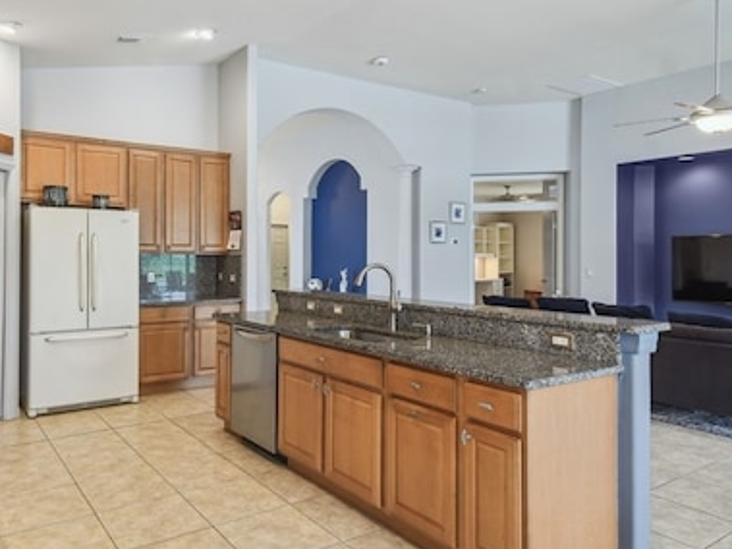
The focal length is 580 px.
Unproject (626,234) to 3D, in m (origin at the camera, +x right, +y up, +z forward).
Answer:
(3.26, 0.51, 7.89)

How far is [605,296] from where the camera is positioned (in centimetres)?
796

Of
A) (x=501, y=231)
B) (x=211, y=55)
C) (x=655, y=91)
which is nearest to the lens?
(x=211, y=55)

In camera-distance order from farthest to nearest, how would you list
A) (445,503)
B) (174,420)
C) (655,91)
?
1. (655,91)
2. (174,420)
3. (445,503)

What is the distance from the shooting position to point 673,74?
726 cm

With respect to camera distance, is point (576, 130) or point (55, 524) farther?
point (576, 130)

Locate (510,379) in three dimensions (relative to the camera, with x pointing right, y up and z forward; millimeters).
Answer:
(525, -393, 2258)

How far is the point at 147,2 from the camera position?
13.1ft

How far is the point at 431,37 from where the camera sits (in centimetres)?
565

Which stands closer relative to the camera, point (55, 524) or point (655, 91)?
point (55, 524)

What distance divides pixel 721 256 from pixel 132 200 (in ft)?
22.0

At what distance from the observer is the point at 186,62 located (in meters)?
5.61

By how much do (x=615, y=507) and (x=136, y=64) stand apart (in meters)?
5.29

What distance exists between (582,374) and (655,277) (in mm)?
6313

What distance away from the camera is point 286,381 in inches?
141

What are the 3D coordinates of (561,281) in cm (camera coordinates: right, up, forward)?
(265, -9, 850)

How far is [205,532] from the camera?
2.81m

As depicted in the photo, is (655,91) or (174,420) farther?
(655,91)

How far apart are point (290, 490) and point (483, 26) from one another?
14.3 feet

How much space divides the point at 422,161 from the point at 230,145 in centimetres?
286

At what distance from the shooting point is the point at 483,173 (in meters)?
8.42

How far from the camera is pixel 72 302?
464 cm

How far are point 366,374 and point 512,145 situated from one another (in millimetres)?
6188
